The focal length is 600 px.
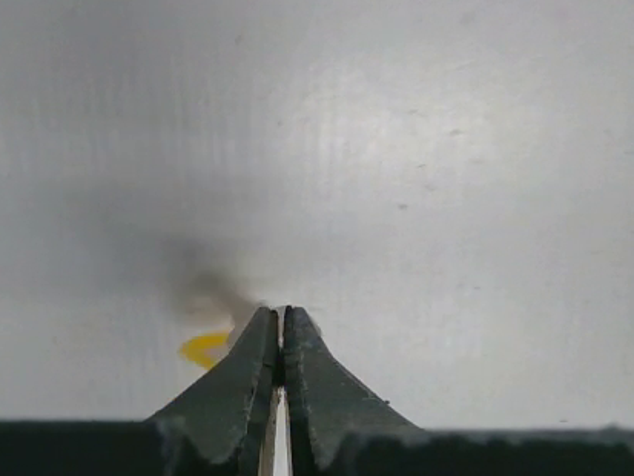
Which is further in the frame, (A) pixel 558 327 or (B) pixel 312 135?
(A) pixel 558 327

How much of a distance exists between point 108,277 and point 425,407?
0.402 feet

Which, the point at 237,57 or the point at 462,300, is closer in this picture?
the point at 237,57

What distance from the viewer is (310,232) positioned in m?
0.202

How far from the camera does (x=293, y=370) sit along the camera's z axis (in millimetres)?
100

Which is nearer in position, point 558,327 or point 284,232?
point 284,232

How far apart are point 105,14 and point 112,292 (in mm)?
88

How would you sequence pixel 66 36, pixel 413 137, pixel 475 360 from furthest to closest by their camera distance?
pixel 475 360 → pixel 413 137 → pixel 66 36

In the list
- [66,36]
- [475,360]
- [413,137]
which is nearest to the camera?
[66,36]

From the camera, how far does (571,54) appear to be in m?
0.200

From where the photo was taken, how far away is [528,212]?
0.691 feet

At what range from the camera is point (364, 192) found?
0.661 ft

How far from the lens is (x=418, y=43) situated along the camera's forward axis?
0.193 m

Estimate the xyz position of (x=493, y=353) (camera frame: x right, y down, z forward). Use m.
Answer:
(0.064, 0.042, 0.221)

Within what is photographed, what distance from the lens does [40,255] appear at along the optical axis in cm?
19.2

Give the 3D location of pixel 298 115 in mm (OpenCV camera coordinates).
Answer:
(-6, -39, 193)

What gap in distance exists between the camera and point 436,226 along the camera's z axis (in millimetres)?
207

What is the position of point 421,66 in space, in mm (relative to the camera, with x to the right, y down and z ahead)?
(33, -55, 195)

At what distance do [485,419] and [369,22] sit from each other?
0.148 metres

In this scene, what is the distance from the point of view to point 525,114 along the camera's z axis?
203 millimetres

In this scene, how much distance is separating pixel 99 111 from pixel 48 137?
0.018 metres

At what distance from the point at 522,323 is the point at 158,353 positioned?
12.9 cm

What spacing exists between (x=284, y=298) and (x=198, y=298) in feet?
0.096
